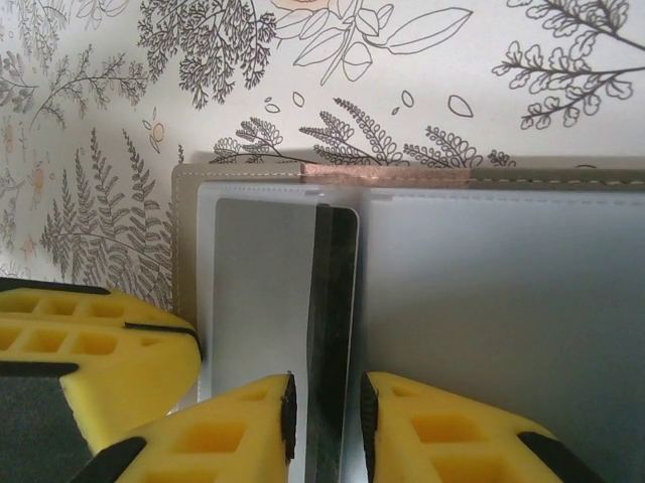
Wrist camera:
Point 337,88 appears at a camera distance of 0.106 meters.
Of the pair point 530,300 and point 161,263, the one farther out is point 161,263.
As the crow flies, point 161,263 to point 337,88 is 0.099 meters.
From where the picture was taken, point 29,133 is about 0.235 meters away.
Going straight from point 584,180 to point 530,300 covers 0.025 meters.
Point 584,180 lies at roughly 0.074 meters from the camera.
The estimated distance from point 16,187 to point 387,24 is 0.266 meters.
